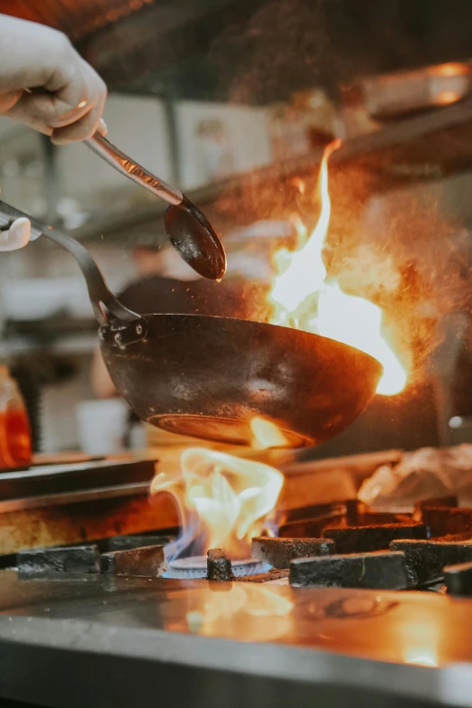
true length of the burner cap:
0.10 m
width of the white container:
0.10 m
the wok rim tip-to-tip length:
0.24 m
